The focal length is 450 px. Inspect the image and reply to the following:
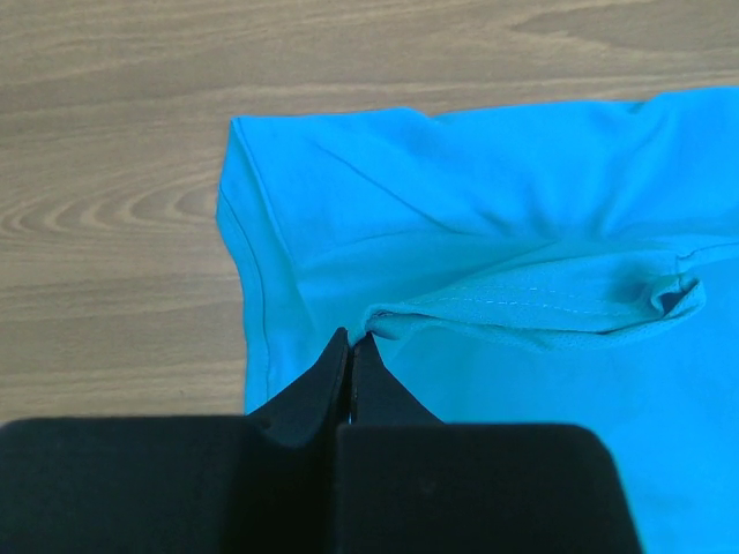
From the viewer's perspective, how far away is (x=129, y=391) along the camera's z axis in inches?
10.25

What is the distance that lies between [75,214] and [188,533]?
11.04 inches

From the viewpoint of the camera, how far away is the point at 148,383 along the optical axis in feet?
0.85

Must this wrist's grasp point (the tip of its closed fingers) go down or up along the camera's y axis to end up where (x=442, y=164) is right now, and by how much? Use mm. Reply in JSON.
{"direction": "up", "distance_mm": 81}

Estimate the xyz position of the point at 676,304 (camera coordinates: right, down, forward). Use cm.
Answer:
(15.5, 1.1, 22.9)

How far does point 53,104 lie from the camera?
0.25 meters

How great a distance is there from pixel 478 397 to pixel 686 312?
11.5cm

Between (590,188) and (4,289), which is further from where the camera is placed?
(4,289)

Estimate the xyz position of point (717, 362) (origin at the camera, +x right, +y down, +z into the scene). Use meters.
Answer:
(0.182, 0.043, 0.236)

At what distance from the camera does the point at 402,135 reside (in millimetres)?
238

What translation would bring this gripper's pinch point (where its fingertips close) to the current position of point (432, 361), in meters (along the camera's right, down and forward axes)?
(0.039, 0.025, 0.098)

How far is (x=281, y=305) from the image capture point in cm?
24.8

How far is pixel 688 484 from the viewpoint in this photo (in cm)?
24.3

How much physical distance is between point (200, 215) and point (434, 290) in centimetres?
13.6

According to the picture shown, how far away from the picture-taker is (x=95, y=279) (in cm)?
25.7

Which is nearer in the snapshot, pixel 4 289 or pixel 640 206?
pixel 640 206

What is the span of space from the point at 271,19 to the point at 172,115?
0.07 metres

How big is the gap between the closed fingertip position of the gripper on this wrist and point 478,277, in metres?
0.11

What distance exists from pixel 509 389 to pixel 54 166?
28.3 centimetres

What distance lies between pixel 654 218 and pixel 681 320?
5.4cm

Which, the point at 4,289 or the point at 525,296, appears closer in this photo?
the point at 525,296

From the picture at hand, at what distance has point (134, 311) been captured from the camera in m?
0.26

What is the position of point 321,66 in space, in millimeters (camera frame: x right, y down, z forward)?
(-27, -116, 242)

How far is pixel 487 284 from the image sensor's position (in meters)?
0.23

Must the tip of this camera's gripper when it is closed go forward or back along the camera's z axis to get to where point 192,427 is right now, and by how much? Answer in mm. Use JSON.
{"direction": "back", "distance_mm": 116}
